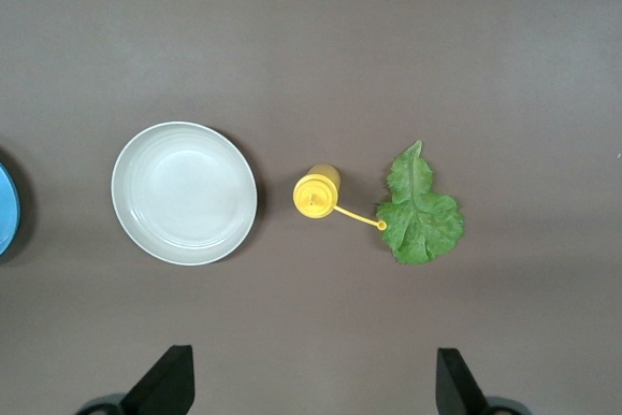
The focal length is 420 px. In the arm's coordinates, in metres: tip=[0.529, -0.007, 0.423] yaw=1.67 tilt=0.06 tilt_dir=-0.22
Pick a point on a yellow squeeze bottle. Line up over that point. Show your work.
Yellow squeeze bottle: at (316, 191)
Spot straight below the gripper: (341, 196)
Gap right in the image ≈ -0.022 m
Gap up in the image ≈ 0.028 m
Image right, in the arm's axes = (cos(yaw), sin(yaw)) = (cos(1.67), sin(1.67)) = (-0.099, 0.995)
Image up, in the arm's axes = (-sin(yaw), cos(yaw)) = (-0.995, -0.099)
Move = gap right × image right + gap up × image up = -0.022 × (-0.099, 0.995) + 0.028 × (-0.995, -0.099) = (-0.026, -0.025) m
New position = tip + move = (0.529, -0.007) + (-0.026, -0.025) = (0.503, -0.032) m
Length of the move = √((-0.026)² + (-0.025)²) = 0.036 m
Lined up before moving (within 0.02 m)? 0.036 ≥ 0.02, so no
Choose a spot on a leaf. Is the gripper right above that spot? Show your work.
Leaf: at (423, 218)
Spot straight below the gripper: (341, 196)
Gap right in the image ≈ 0.113 m
Gap up in the image ≈ -0.029 m
Image right, in the arm's axes = (cos(yaw), sin(yaw)) = (cos(1.67), sin(1.67)) = (-0.099, 0.995)
Image up, in the arm's axes = (-sin(yaw), cos(yaw)) = (-0.995, -0.099)
Move = gap right × image right + gap up × image up = 0.113 × (-0.099, 0.995) + (-0.029) × (-0.995, -0.099) = (0.018, 0.115) m
New position = tip + move = (0.529, -0.007) + (0.018, 0.115) = (0.547, 0.108) m
Length of the move = √(0.018² + 0.115²) = 0.116 m
Lined up (within 0.02 m)? 0.116 ≥ 0.02, so no
